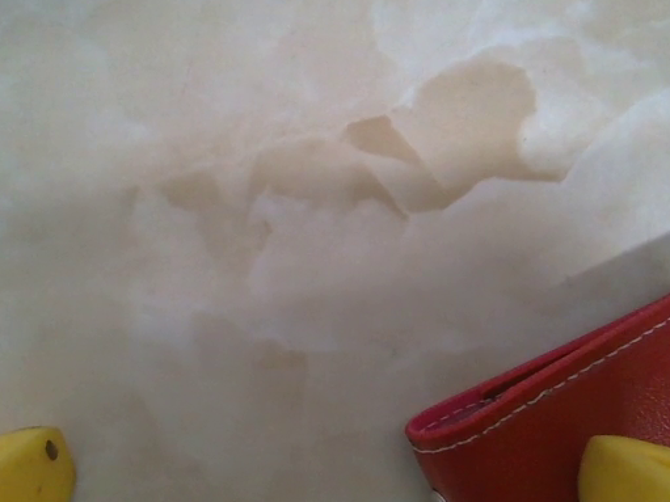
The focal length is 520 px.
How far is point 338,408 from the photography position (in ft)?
0.332

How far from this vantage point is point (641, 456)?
0.081 m

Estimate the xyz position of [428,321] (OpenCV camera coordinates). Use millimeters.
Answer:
(19, 14, 104)

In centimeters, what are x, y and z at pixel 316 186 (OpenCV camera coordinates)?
(-0.4, -1.2, 10.0)

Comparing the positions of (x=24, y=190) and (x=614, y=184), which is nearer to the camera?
(x=24, y=190)

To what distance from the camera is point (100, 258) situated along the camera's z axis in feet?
0.304

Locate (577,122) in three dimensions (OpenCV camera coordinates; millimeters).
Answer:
(50, -27, 109)

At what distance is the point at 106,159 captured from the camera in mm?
93

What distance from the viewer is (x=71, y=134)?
3.60 inches

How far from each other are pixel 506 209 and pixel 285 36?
0.182 feet

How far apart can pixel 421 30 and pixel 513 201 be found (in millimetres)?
39

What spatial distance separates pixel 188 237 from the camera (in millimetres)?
95

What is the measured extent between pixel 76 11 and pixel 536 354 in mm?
111

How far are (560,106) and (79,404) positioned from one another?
111 mm

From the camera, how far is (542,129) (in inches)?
4.25

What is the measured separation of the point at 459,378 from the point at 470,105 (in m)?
0.055

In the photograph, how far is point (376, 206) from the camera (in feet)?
0.334

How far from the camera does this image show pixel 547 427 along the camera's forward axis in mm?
93
